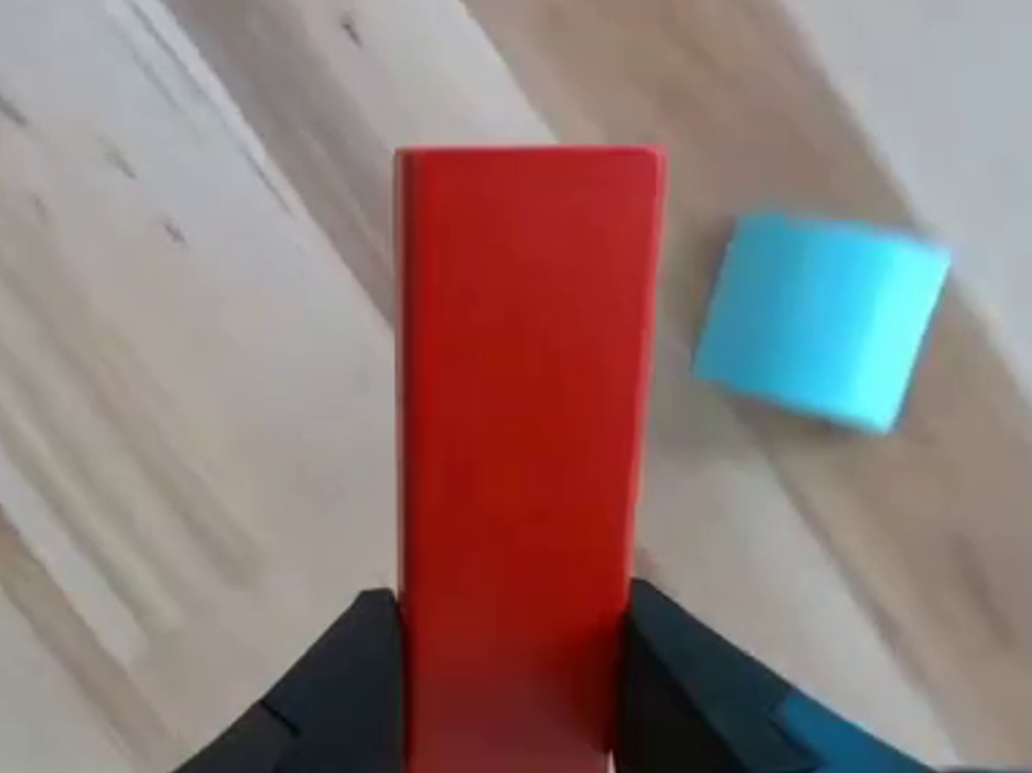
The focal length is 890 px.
### Suppose a pointer is wrongly resting on the light blue block at (x=826, y=314) instead of the red bar. To fix it, should it slide left or right in the picture?
left

### Suppose a depth-based mist overlay is applied to the picture. Which of the light blue block at (x=826, y=314) or the red bar would be hidden more by the mist?
the light blue block

### Is the light blue block at (x=826, y=314) the wrong answer to 'which is more to the right in this image, the light blue block at (x=826, y=314) or the red bar?'
no

### Subtracting the camera distance of the red bar from that of the light blue block at (x=826, y=314), is the result positive or negative?
positive

